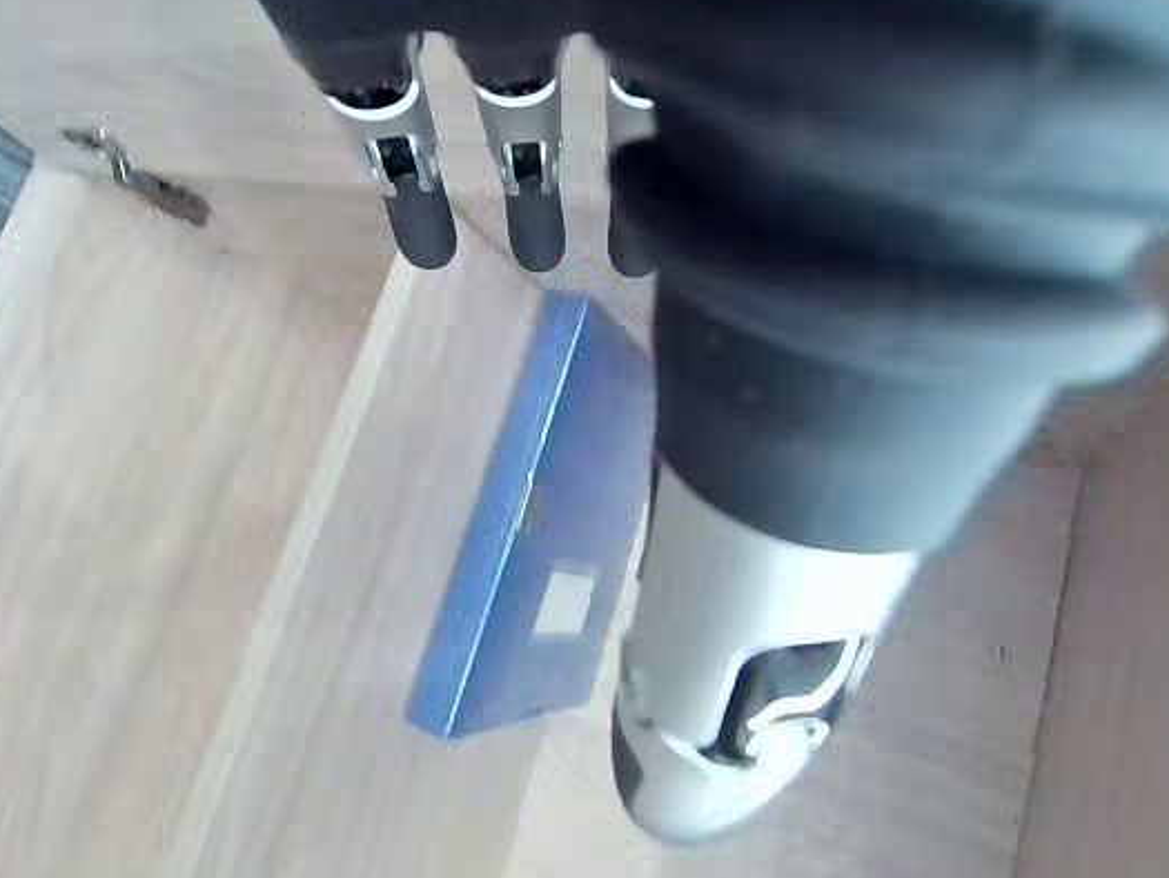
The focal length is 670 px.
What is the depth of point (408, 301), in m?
0.36
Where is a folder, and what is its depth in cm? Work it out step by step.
Position in the image: (513, 573)
Edge pixels: (488, 727), (621, 325)
Apparent size = sqrt((621 - 488)^2 + (727 - 325)^2) = 423 px
Actual size: about 28.9 cm
Depth = focal length * actual size / apparent size = 670 * 28.9 / 423 = 45.8 cm
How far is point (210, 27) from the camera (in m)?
0.33
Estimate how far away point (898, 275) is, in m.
0.04
